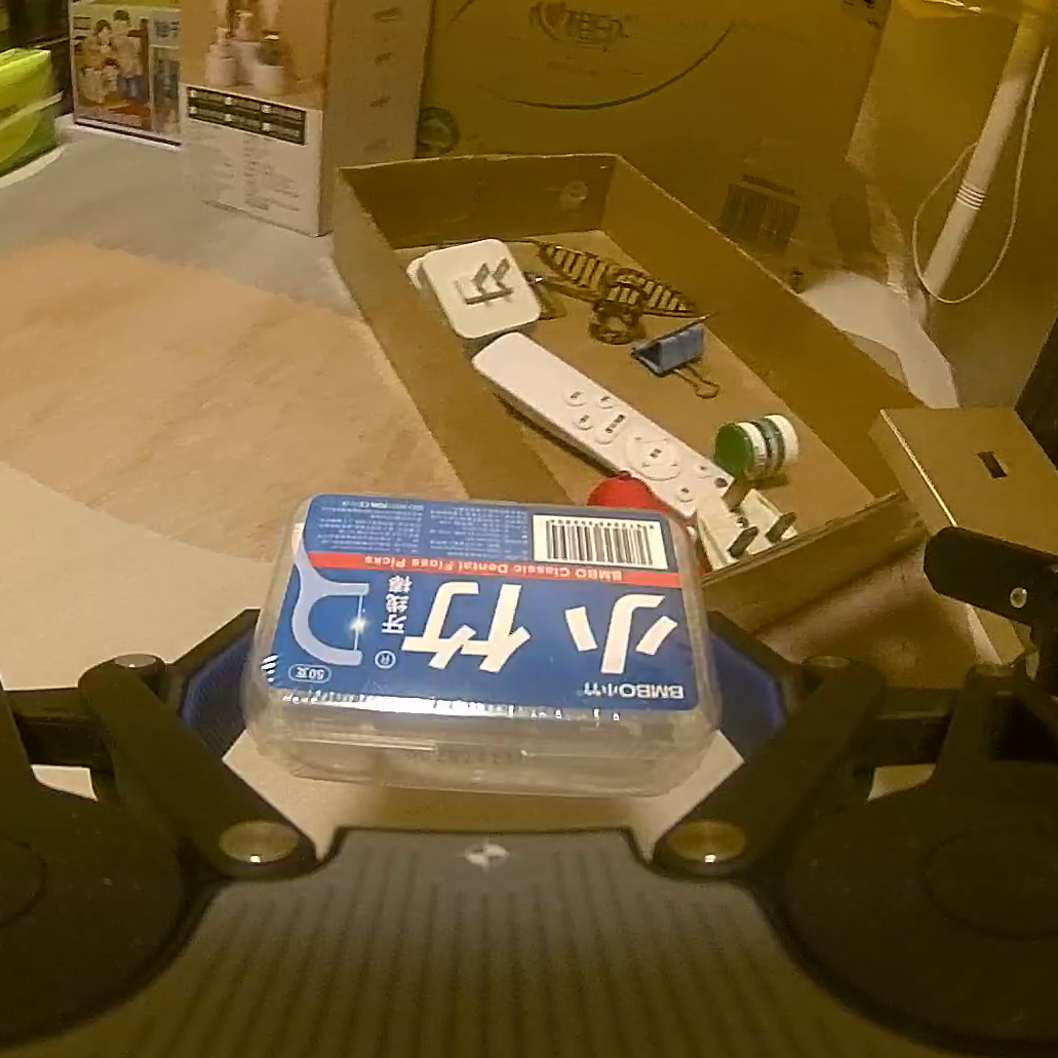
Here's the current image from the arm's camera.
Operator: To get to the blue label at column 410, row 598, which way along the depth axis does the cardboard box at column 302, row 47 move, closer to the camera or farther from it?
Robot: Closer.
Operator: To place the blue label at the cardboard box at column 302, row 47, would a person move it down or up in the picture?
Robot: Up.
